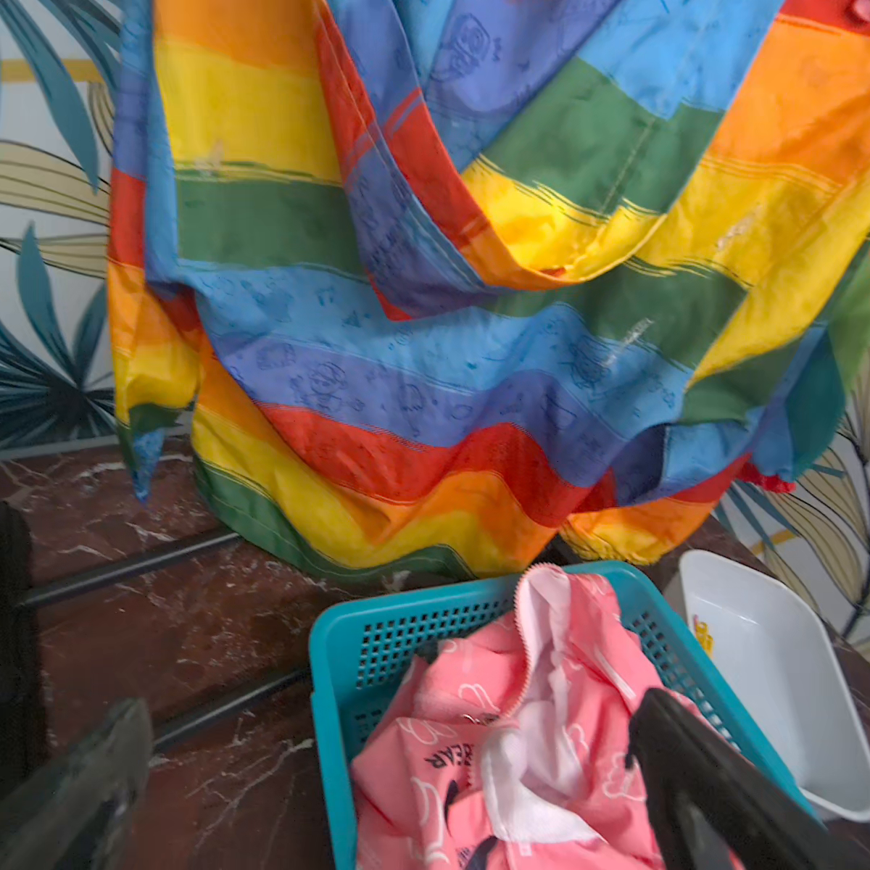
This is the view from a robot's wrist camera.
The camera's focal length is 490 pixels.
How far is it, along the gripper's heading, from the fingertips to the teal perforated plastic basket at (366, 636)? Give it in inches.
9.2 inches
is the teal perforated plastic basket more right than the gripper fingers
Write 1 for yes and 0 for no.
0
How far do I need to slide sideways to line up with the thin pink bear-print hooded jacket? Give it in inches.
2.2 inches right
How far in front of the end effector tip, along its axis, is the thin pink bear-print hooded jacket? Give it in inches.
3.9 inches
